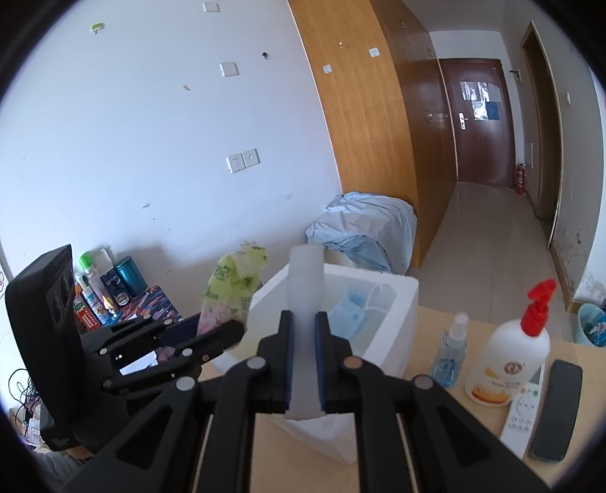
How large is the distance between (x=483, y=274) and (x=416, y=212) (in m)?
0.70

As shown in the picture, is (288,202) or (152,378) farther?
(288,202)

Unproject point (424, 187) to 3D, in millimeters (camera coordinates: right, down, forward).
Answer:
(864, -502, 1448)

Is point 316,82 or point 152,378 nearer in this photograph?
point 152,378

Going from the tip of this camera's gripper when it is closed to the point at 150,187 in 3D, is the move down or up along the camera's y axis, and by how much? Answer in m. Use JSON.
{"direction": "up", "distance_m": 0.326}

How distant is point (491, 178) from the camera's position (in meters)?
2.56

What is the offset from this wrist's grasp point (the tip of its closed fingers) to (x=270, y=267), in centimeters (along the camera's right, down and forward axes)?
(-18.8, 2.0, 120.0)

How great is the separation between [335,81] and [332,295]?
1529 millimetres

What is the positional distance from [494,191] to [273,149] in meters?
3.21

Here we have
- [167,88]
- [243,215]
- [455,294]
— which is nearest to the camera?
[167,88]

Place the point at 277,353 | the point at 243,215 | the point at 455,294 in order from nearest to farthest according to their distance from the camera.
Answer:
the point at 277,353 → the point at 243,215 → the point at 455,294

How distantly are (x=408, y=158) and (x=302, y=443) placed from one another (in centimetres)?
146.6

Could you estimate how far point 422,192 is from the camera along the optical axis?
141.0 centimetres

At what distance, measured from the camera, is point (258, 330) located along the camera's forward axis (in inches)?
10.34

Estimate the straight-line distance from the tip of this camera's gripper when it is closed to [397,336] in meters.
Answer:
0.09

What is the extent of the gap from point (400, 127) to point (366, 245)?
759mm

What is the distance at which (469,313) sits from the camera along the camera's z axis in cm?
112.0

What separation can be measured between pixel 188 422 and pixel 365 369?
61mm

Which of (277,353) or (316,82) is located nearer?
(277,353)

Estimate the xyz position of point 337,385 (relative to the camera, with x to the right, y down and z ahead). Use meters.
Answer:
(0.012, 0.044, 0.071)

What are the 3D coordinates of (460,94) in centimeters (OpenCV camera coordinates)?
(230.7, -239.6, 216.1)

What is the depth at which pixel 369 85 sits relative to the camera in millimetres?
1093

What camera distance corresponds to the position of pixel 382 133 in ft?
4.08

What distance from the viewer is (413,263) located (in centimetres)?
160.6

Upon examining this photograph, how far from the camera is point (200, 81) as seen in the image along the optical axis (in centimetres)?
78.3

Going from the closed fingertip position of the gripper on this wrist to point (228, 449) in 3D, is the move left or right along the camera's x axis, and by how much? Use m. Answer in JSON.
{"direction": "left", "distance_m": 0.020}

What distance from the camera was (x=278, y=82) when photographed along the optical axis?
3.555 feet
